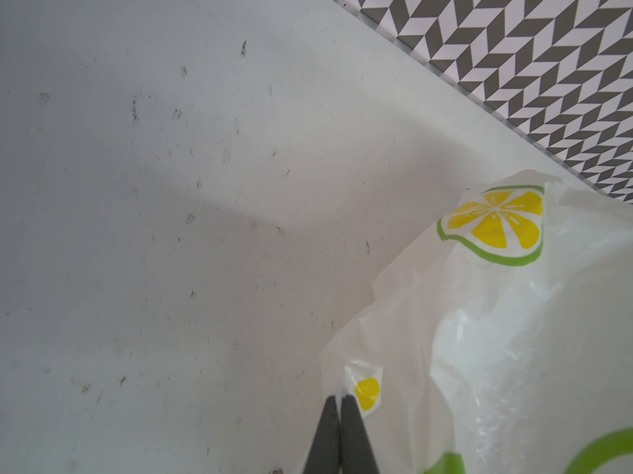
the point at column 67, row 251 depth estimate (cm) = 14
sensor-to-point at column 609, row 173 distance (cm) = 43
larger camera distance the point at column 164, row 126 or the point at column 6, row 276 = point at column 164, row 126
the point at column 256, row 409 camera distance (cm) = 16
the point at column 281, row 456 depth (from camera) (cm) = 16
measured distance the point at column 67, row 251 to the point at column 440, row 63 (cm) = 39
